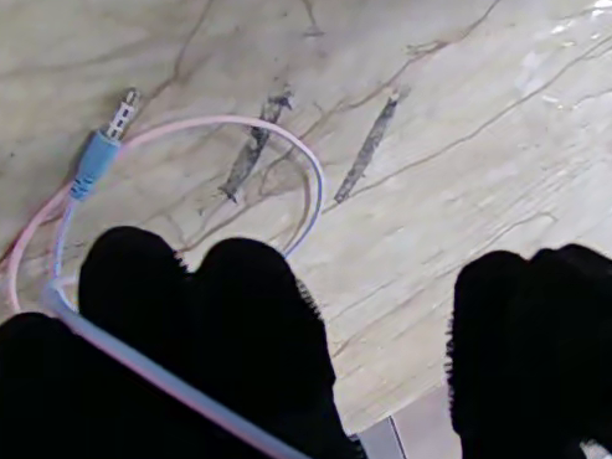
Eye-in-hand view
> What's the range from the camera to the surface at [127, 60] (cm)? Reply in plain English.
17.1 centimeters, roughly.
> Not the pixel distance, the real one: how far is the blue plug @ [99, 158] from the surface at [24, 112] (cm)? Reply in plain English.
Roughly 2.3 centimeters.
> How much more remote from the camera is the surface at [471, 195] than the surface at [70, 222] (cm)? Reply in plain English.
Around 13.9 centimeters deeper.
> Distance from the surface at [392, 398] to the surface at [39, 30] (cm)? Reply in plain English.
About 42.3 centimeters, straight-line.
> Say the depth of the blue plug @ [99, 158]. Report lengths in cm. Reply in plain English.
It's roughly 18.4 centimeters from the lens.
